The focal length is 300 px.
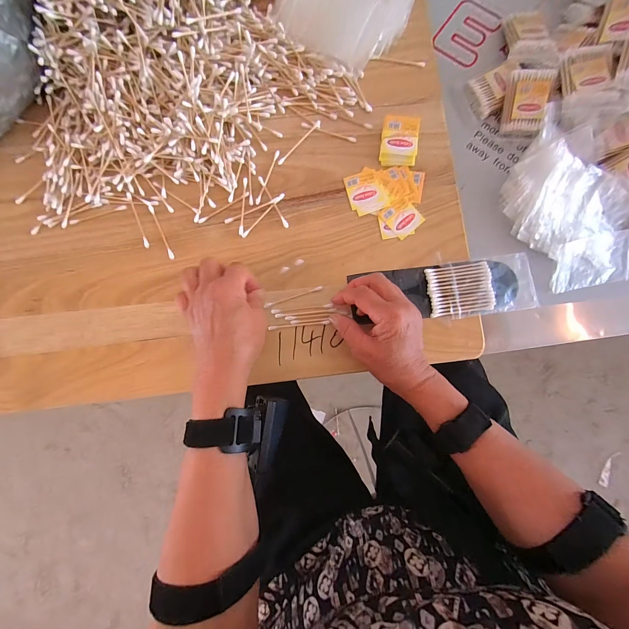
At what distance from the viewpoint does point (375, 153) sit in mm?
361

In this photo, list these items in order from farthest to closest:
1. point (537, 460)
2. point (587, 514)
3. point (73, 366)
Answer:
point (73, 366)
point (537, 460)
point (587, 514)

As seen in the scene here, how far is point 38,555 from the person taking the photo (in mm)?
825

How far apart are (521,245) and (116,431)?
1.048 m

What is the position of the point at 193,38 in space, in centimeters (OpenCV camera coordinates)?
(-13.6, -31.1, 33.4)

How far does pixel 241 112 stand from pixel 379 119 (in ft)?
0.543

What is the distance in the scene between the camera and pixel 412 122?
346 millimetres

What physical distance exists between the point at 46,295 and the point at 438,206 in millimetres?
482

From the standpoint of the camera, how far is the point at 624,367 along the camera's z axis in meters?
0.823

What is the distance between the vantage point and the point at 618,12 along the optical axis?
1.220 feet

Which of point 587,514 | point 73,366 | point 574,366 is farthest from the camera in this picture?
point 574,366

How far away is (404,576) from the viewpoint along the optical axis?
0.250 meters

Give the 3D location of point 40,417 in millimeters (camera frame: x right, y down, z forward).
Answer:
(-758, 285, 818)

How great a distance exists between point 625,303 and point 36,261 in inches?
32.72

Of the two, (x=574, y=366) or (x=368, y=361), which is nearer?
(x=368, y=361)

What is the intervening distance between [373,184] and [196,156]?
0.687 feet

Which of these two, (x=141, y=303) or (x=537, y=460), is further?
(x=141, y=303)

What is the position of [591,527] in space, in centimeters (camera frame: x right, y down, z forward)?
(20.3, 15.6, 21.7)

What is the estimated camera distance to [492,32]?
42.6 cm

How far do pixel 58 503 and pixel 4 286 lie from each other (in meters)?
0.818

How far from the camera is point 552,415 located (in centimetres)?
82.3

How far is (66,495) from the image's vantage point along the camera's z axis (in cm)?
83.8

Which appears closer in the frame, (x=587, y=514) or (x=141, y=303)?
(x=587, y=514)
